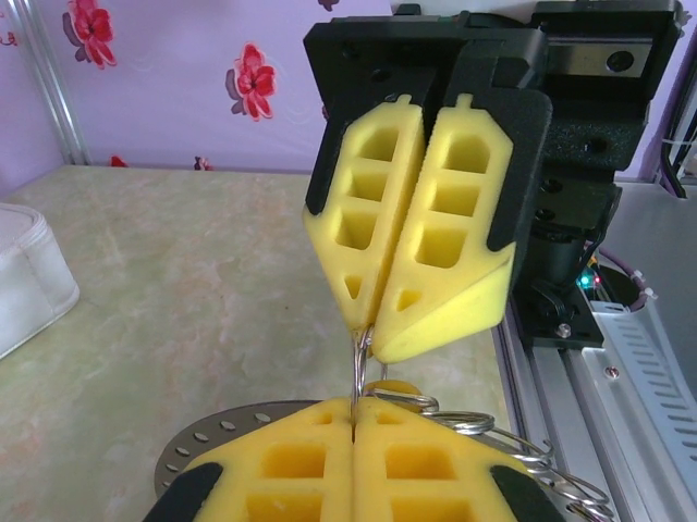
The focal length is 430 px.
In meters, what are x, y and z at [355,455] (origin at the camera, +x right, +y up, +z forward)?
(0.001, -0.031, 0.067)

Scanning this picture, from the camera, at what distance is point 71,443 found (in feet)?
0.990

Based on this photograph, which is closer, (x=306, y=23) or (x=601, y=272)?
(x=601, y=272)

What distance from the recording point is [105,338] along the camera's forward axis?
39.1 cm

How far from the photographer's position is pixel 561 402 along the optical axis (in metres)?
0.330

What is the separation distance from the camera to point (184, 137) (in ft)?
2.525

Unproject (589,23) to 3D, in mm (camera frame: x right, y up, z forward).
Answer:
(64, 63, 113)

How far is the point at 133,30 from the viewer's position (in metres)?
0.682

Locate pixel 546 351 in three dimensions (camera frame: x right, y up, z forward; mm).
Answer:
(173, -80, 373)

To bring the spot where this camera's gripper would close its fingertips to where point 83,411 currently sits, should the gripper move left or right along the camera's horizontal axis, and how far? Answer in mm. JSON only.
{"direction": "left", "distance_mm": 204}

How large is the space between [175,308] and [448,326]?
37.8 centimetres

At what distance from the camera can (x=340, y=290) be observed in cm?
10.6

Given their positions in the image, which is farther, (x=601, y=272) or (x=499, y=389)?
(x=601, y=272)

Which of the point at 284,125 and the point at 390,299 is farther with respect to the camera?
the point at 284,125

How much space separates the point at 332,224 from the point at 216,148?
728 millimetres

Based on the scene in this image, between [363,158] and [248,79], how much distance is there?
66.5cm

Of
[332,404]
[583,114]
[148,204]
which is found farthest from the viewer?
[148,204]

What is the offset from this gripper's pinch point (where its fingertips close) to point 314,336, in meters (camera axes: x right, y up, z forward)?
(-0.033, -0.040, 0.297)

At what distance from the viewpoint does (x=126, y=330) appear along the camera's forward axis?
1.316 ft

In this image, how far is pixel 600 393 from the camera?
334 mm

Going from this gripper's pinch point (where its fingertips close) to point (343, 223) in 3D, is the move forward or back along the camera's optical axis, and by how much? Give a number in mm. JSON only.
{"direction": "forward", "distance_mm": 20}

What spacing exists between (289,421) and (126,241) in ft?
1.750

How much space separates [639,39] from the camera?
0.360 feet

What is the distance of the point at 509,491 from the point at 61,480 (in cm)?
32.7

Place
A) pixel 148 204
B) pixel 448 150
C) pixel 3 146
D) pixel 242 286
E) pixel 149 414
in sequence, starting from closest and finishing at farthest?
pixel 448 150 < pixel 149 414 < pixel 242 286 < pixel 148 204 < pixel 3 146

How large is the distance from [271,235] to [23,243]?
259mm

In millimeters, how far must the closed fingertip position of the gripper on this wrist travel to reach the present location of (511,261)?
46
